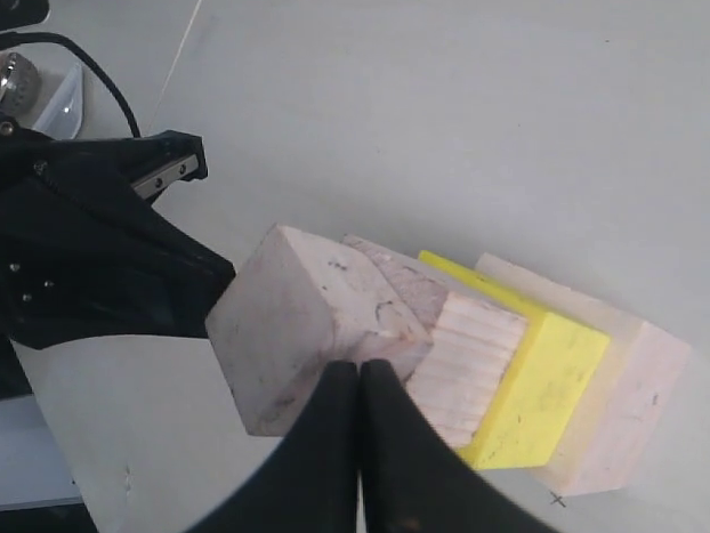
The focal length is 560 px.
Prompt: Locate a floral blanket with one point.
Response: I can't see the floral blanket here.

Prompt: How far from the top cube at (292,331) is point (158,22)? (in inches) No need to be exact.
Response: The top cube at (292,331) lies at a distance from point (158,22) of about 34 inches.

